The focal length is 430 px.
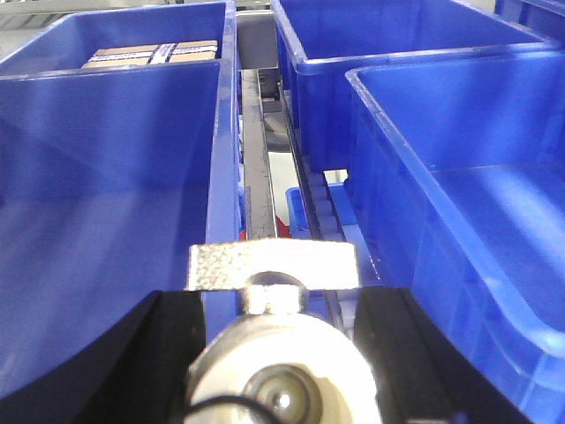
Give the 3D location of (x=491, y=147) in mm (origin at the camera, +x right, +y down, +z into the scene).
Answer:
(305, -63, 612)

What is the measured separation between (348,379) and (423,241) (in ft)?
0.892

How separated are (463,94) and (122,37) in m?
0.717

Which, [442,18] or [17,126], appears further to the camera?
[442,18]

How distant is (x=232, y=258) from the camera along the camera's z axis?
10.9 cm

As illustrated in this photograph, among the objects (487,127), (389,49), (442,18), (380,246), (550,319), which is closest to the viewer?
(550,319)

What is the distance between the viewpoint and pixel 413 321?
3.73 inches

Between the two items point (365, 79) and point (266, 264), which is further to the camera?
point (365, 79)

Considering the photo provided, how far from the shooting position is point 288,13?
1005 mm

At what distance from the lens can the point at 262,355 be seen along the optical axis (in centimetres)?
9.1

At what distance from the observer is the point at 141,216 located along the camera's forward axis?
0.550 m

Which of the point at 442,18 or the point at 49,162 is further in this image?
the point at 442,18

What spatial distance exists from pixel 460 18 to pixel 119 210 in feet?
2.261

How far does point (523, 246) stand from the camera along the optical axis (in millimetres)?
491

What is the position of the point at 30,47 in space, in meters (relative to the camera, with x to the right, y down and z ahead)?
(-0.374, -0.224, 0.678)

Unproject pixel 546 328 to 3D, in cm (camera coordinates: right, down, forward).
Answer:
(13.0, 6.5, 20.9)

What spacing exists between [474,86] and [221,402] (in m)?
0.567

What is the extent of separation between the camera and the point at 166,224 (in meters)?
0.538

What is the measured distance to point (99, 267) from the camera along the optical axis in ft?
1.582

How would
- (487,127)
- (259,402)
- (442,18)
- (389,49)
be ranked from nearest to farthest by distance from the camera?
1. (259,402)
2. (487,127)
3. (442,18)
4. (389,49)

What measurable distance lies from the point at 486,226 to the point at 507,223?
2.5cm

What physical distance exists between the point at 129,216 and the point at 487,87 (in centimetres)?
48.3

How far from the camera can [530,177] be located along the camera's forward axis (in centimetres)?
59.3
